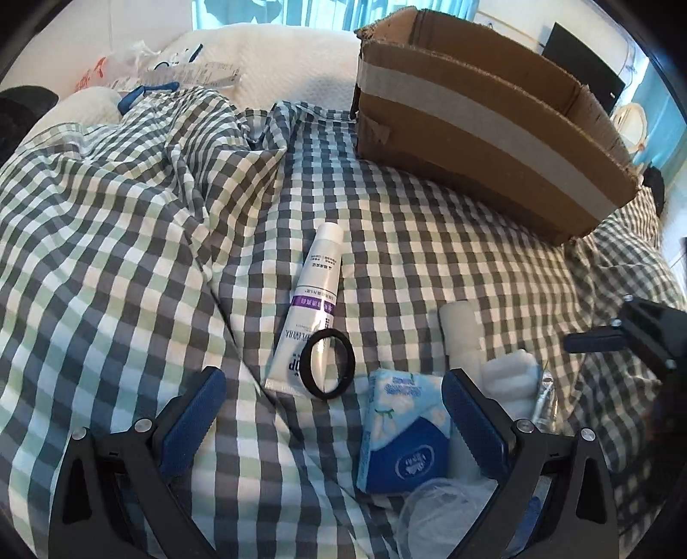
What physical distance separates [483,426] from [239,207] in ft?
0.63

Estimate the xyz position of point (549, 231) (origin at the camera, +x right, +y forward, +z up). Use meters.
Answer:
(0.223, 0.199, 0.065)

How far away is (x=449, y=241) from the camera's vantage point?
193 mm

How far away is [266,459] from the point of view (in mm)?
88

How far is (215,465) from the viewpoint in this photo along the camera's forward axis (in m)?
0.08

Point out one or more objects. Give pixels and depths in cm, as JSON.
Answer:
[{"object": "blue tissue pack", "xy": [406, 434], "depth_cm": 11.9}, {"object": "checked cloth", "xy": [129, 258], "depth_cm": 10.0}, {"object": "white tube", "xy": [316, 299], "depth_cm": 15.2}, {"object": "box", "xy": [485, 116], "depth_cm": 13.3}]

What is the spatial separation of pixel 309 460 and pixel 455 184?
9.74 inches

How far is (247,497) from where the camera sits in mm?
73

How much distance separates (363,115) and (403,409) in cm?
21.3

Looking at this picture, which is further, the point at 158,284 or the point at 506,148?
the point at 506,148

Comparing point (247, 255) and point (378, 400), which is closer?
point (378, 400)

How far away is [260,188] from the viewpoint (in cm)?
19.1

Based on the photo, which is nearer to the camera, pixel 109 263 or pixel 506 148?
pixel 109 263

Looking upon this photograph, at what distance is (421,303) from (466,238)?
0.08 m

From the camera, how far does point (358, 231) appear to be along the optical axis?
0.19m

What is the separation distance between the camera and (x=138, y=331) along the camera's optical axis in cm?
9.2

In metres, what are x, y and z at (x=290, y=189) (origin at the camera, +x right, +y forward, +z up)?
(-0.035, 0.203, 0.085)

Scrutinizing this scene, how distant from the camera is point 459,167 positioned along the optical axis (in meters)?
0.19
